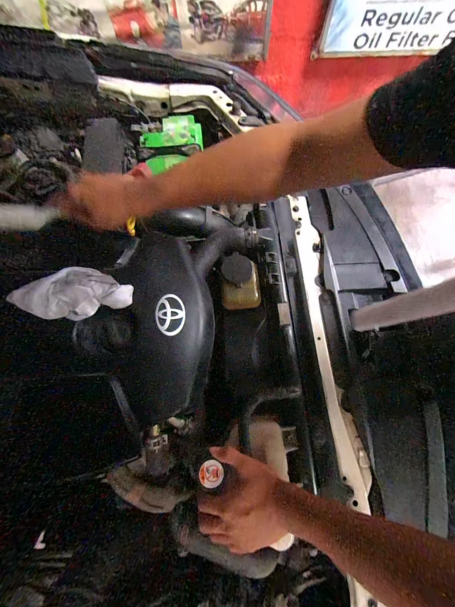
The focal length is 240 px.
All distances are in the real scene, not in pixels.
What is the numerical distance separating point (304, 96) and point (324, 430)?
2259 mm

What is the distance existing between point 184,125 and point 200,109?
73 millimetres

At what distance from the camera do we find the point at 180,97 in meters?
0.706

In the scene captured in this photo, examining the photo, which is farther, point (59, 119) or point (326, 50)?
point (326, 50)

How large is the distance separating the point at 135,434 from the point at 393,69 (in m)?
2.668

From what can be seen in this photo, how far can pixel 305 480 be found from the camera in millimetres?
383

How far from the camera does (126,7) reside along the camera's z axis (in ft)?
4.367

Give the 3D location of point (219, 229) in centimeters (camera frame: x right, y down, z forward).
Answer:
(-1.2, -15.6, 52.7)

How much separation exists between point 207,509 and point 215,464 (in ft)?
0.192

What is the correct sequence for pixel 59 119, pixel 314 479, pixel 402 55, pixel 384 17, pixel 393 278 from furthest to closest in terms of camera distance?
pixel 402 55
pixel 384 17
pixel 59 119
pixel 393 278
pixel 314 479

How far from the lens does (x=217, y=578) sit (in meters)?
0.411

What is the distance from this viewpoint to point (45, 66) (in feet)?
2.160

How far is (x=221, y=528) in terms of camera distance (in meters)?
0.324

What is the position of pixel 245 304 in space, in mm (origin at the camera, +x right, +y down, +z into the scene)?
(44, 6, 504)

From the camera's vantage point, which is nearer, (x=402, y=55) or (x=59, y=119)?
(x=59, y=119)

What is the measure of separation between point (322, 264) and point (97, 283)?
457mm

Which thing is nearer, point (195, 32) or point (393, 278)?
point (393, 278)

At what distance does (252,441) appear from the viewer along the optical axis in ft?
1.313

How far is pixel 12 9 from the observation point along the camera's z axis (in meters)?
1.379

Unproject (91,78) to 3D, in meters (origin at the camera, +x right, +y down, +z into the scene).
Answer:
(-0.352, -0.589, 0.682)

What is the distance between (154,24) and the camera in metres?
1.360

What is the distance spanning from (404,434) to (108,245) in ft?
2.174

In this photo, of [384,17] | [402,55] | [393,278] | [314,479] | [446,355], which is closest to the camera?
[314,479]
